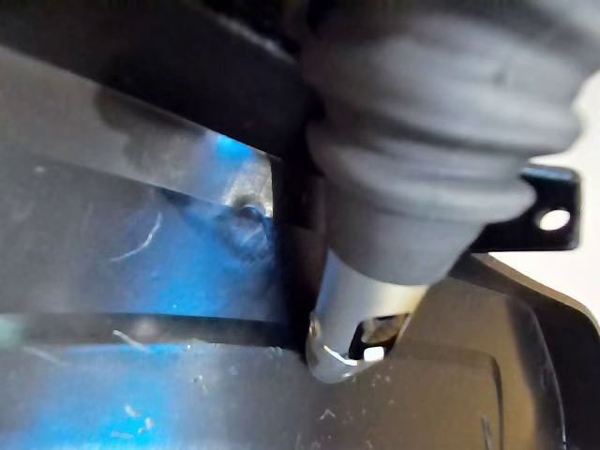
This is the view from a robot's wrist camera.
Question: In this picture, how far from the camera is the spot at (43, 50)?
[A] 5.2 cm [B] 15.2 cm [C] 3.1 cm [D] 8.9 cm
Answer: [D] 8.9 cm

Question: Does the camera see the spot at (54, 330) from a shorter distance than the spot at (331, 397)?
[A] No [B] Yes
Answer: [B] Yes

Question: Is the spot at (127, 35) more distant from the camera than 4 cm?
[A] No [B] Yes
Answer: [B] Yes

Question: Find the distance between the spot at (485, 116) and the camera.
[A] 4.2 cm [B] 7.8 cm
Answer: [B] 7.8 cm

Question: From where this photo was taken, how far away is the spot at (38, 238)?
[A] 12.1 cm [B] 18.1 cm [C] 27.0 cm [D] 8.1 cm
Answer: [D] 8.1 cm

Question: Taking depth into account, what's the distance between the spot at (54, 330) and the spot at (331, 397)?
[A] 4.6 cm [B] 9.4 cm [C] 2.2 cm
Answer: [B] 9.4 cm

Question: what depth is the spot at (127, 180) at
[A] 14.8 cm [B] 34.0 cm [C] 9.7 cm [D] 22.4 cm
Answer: [C] 9.7 cm

